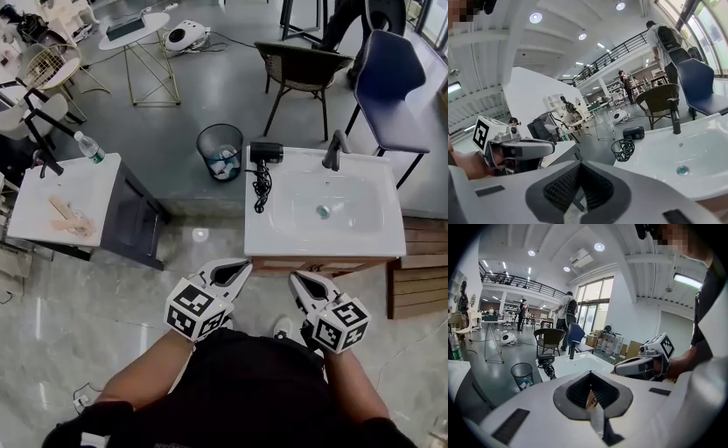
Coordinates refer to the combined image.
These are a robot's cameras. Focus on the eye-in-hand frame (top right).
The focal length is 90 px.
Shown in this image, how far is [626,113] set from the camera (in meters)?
2.167

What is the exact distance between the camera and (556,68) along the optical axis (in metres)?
7.016

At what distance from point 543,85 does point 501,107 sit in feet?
7.573

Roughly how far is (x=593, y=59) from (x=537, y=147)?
7.971 m

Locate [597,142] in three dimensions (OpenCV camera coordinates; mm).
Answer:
(188, 627, 1724)

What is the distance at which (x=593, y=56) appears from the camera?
6550 millimetres

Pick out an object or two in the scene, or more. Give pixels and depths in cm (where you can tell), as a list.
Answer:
- hair dryer (633, 132): 45.4 cm
- basin (686, 158)

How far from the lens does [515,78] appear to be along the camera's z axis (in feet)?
7.700

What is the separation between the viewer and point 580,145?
1.897 meters

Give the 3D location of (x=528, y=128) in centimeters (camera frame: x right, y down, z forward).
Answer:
(-158.8, 43.0, 200.2)

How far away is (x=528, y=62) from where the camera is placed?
16.739 ft

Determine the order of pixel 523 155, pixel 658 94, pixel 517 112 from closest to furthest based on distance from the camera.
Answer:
pixel 523 155 → pixel 658 94 → pixel 517 112

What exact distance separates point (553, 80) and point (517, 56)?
3.152 meters

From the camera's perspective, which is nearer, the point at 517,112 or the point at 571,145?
the point at 571,145

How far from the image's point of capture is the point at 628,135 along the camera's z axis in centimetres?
47.0

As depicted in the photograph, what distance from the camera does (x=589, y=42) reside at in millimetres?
5410

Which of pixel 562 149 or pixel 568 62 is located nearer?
pixel 562 149

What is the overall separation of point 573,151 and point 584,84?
6661 millimetres
